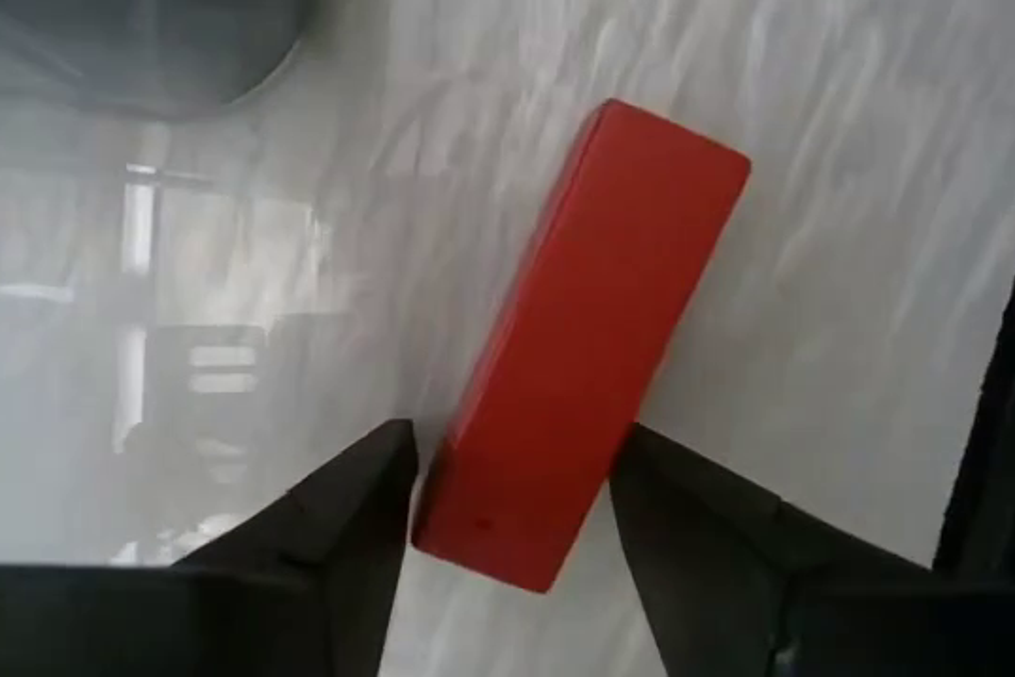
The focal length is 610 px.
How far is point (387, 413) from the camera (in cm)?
10.9
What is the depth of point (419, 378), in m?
0.108
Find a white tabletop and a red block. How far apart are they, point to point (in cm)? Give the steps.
White tabletop: pixel (110, 283), depth ≈ 10.4 cm
Red block: pixel (583, 340), depth ≈ 9.3 cm
Offset across the image ≈ 7.9 cm
Depth offset = 10.4 - 9.3 = 1.1 cm
Distance = √(offset across the image² + depth offset²) = √(7.9² + 1.1²) = 8.0 cm
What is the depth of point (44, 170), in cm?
10.0
